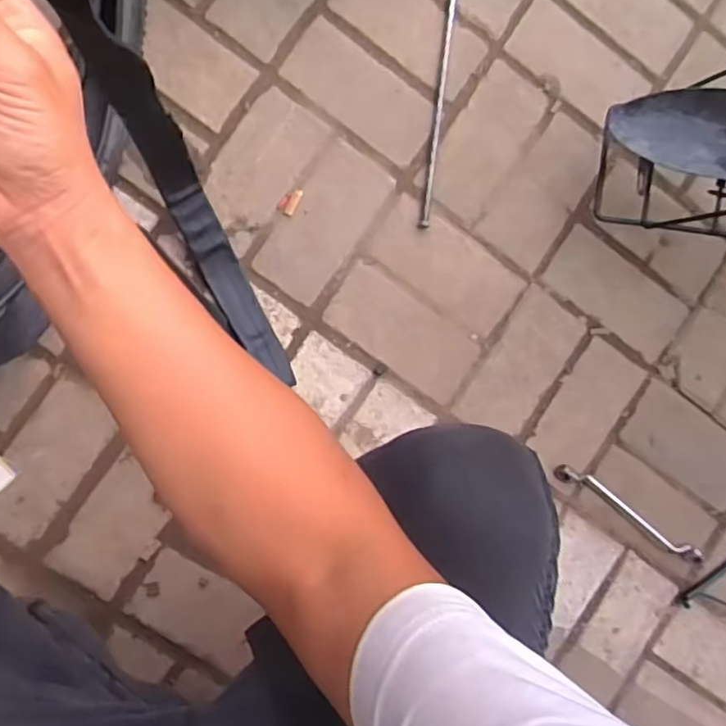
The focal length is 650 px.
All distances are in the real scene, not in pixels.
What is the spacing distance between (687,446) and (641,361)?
0.391ft

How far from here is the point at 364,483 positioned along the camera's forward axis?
0.355m

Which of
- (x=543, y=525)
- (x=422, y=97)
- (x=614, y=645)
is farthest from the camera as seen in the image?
(x=614, y=645)

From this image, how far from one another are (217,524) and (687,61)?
2.632ft

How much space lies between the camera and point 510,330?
80.0cm

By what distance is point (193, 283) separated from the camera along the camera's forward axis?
0.699 metres

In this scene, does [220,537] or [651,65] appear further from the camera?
[651,65]

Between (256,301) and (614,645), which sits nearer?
(256,301)

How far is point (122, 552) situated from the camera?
0.703m

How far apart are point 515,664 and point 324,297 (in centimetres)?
52.6

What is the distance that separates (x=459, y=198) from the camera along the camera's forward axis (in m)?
0.771

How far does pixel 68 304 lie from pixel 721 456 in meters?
0.822

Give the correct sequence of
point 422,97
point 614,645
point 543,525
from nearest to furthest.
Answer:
1. point 543,525
2. point 422,97
3. point 614,645

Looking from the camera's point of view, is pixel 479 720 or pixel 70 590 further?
pixel 70 590

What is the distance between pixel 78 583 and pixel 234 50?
0.615m

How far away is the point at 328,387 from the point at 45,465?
0.323m

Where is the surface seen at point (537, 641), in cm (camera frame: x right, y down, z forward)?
(11.0, 17.7, 42.1)

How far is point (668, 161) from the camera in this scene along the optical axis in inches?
27.38

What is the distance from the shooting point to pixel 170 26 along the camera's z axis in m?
0.695

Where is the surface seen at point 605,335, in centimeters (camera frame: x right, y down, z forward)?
(29.4, -3.3, 81.7)

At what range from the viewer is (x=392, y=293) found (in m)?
0.762

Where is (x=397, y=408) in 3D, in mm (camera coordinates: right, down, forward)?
(38, 54, 765)

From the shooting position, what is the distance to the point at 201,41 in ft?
2.312
